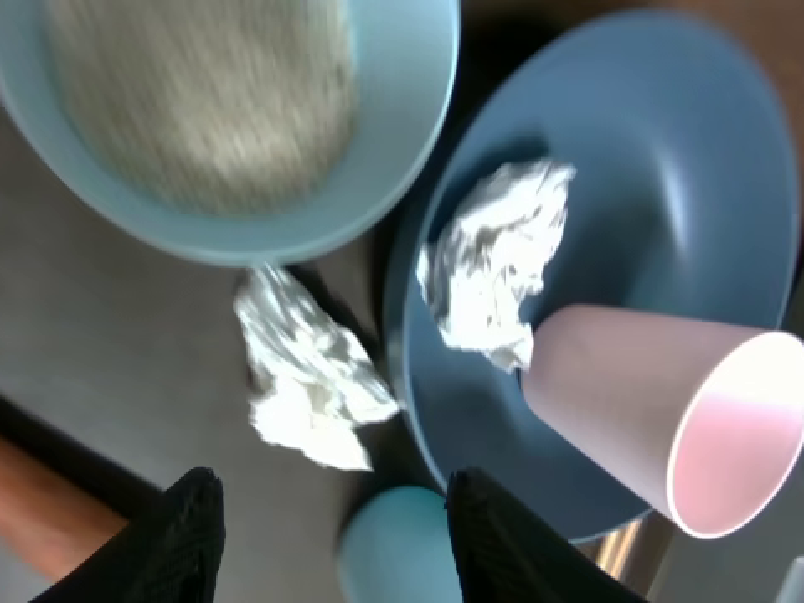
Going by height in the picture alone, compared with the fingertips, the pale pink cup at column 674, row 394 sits higher.
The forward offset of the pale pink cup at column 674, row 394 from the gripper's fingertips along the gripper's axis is 3 in.
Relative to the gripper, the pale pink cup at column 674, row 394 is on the right.
